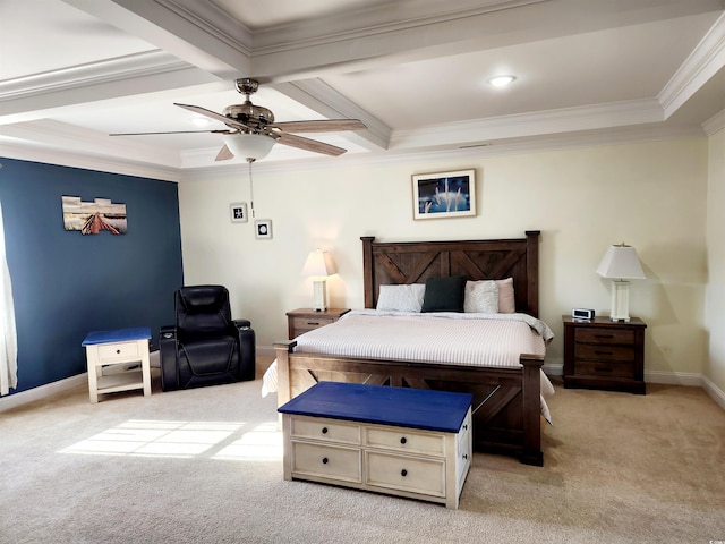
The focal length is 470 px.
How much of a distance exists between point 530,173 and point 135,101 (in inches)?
143

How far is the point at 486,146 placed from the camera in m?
4.75

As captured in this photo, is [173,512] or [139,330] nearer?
[173,512]

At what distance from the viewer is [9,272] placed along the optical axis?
168 inches

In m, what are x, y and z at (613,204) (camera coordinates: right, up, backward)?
(2.43, 0.65, -4.52)

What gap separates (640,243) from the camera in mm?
4473

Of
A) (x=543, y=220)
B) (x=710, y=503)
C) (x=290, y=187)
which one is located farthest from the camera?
(x=290, y=187)

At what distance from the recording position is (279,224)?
228 inches

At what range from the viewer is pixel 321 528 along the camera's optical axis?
234cm

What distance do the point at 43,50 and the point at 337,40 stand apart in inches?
64.7

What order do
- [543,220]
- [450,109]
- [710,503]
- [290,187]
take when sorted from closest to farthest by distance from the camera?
1. [710,503]
2. [450,109]
3. [543,220]
4. [290,187]

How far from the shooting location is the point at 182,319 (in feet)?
16.5

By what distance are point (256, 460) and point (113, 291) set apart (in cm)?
325

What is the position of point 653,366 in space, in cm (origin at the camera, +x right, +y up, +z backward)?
(282, -92, -453)

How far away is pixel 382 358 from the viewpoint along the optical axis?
332 centimetres

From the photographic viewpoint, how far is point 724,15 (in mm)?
2301

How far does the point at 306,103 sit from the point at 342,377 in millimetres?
1937

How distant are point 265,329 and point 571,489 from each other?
416 cm

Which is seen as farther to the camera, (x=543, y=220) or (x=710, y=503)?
(x=543, y=220)

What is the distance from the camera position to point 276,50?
2.54 metres

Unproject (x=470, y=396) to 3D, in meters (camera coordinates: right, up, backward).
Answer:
(0.67, -0.76, -2.87)

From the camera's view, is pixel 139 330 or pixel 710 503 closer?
pixel 710 503

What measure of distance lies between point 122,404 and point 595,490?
3.90m
